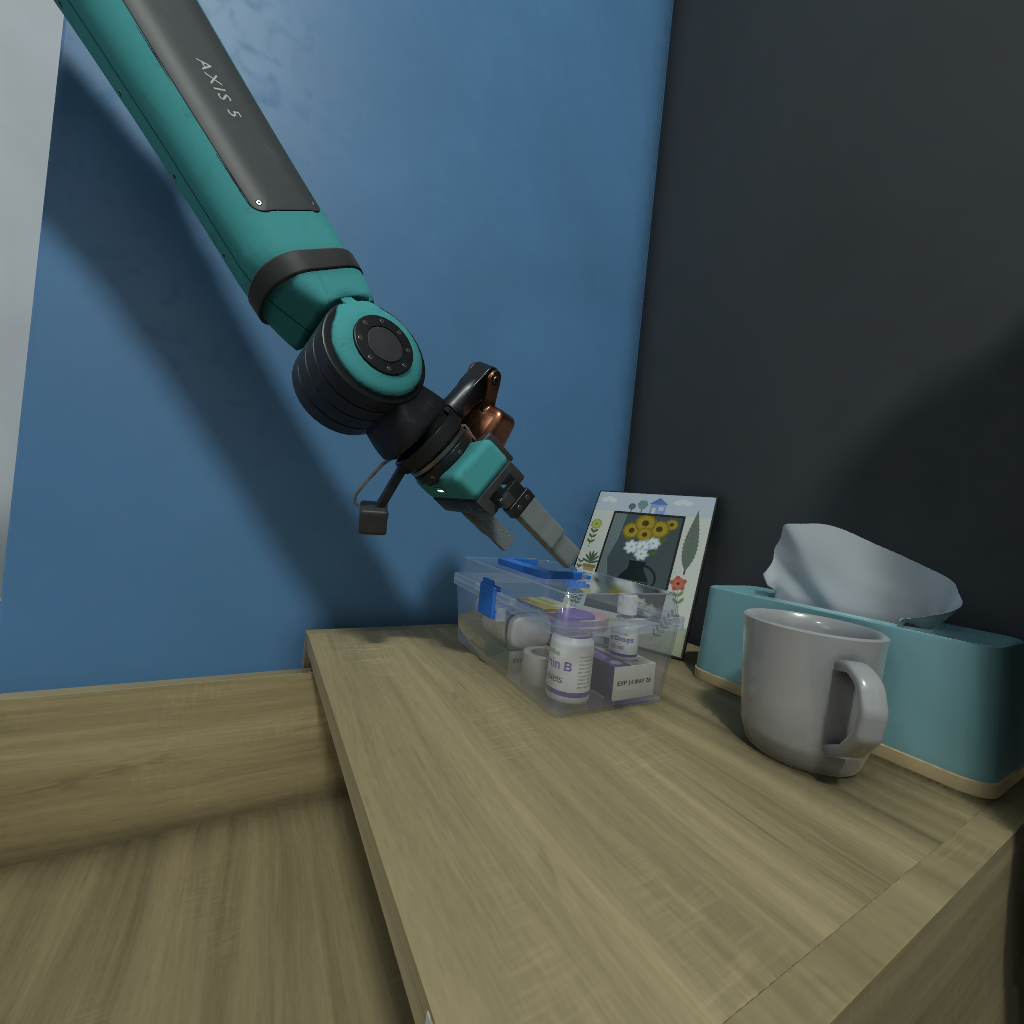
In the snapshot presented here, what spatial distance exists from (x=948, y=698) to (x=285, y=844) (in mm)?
562

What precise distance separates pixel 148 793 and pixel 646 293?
0.95 m

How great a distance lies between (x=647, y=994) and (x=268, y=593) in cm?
49.1

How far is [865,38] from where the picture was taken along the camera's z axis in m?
0.51

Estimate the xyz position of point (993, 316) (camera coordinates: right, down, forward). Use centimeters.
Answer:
(43.9, -17.8, 39.6)

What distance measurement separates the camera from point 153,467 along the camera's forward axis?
446mm

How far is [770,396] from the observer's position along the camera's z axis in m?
0.56

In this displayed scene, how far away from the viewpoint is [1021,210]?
386 mm

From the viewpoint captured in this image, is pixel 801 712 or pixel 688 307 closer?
pixel 801 712

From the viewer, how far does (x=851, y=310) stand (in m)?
0.49

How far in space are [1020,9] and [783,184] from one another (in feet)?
0.69

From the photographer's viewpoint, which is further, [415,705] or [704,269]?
[704,269]

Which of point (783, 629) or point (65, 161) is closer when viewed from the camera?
point (783, 629)

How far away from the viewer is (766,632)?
12.41 inches

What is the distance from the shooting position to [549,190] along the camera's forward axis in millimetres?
670

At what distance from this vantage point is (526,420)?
0.67m

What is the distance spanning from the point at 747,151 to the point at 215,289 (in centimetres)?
73.4

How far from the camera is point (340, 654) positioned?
1.418ft

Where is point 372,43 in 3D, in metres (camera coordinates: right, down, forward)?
(-0.171, -0.575, 0.532)

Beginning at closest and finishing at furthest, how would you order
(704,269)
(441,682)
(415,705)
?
(415,705) → (441,682) → (704,269)

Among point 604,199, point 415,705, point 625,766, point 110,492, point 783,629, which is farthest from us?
point 604,199

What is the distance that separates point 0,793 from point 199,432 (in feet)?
1.13

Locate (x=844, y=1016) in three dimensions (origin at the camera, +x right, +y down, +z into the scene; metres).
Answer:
(0.114, 0.173, 0.149)
